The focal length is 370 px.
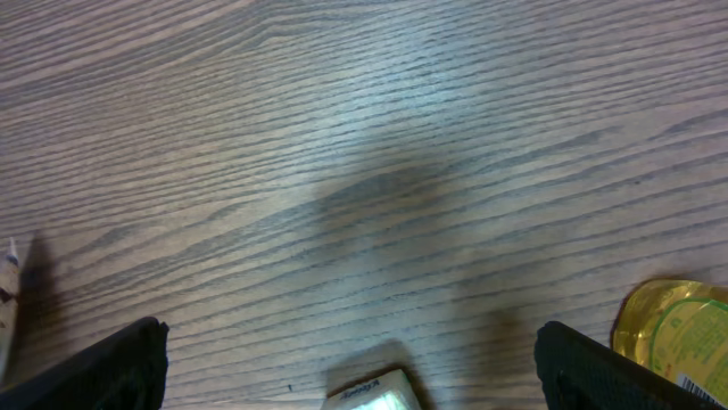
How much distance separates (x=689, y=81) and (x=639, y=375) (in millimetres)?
169

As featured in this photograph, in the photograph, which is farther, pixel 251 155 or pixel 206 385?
pixel 206 385

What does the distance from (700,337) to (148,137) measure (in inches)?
10.95

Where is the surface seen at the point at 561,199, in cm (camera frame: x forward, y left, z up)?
(18.4, -10.0, 0.2)

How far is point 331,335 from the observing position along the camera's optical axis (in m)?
0.210

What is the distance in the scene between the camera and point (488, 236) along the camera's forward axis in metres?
0.191

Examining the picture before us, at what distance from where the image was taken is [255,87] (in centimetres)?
19.5

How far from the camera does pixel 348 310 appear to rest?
8.14 inches

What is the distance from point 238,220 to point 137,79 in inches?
3.77

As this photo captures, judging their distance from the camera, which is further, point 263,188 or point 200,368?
point 200,368

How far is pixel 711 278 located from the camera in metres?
0.180

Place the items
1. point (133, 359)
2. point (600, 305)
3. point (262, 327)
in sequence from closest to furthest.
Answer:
point (133, 359), point (600, 305), point (262, 327)

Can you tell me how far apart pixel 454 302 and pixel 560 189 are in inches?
3.11

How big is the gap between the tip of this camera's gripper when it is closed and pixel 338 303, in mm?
115

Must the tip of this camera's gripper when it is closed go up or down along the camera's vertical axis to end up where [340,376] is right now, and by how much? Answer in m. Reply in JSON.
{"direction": "down", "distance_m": 0.065}

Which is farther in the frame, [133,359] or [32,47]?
[32,47]

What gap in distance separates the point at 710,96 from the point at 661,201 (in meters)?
0.051

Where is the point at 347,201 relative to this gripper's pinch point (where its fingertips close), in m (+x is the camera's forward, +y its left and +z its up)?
(0.103, 0.007, 0.036)

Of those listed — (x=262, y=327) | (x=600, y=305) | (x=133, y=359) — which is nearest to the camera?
(x=133, y=359)

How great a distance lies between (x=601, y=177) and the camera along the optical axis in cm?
18.0

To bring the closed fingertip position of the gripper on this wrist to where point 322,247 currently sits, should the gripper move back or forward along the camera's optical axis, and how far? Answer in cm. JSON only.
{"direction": "forward", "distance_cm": 10.9}

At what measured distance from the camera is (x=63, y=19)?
0.203 meters

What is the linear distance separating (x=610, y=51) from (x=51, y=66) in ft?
0.968

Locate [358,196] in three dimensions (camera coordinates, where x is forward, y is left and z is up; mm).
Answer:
(196, 1, 4)

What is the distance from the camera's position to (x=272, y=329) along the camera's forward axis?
8.45 inches

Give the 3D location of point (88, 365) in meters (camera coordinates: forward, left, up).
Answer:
(0.068, 0.051, -0.030)

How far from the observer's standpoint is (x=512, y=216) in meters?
0.188
